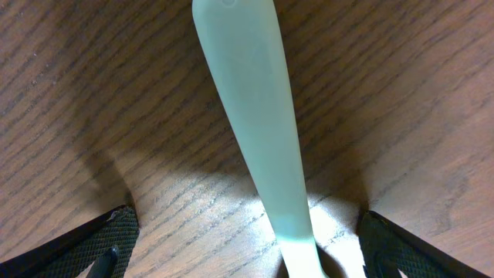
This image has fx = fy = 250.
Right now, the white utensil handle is 2.8 inches from the gripper tips.
